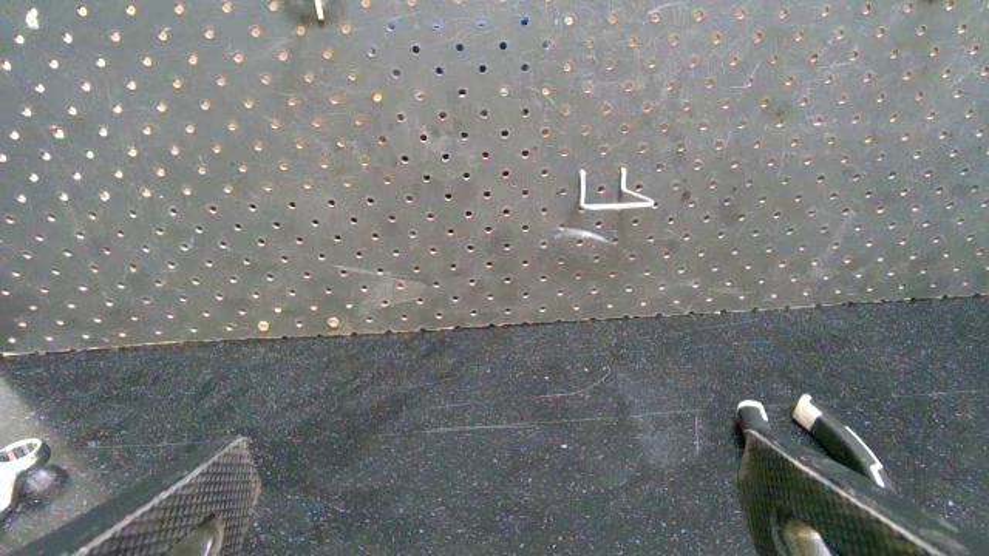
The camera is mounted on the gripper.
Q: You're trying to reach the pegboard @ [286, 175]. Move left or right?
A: That's left.
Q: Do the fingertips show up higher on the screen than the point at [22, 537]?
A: Yes.
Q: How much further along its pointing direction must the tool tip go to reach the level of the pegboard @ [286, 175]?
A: Close to 241 mm.
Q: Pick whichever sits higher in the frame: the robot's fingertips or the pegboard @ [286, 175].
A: In the frame, the pegboard @ [286, 175] appears higher than the robot's fingertips.
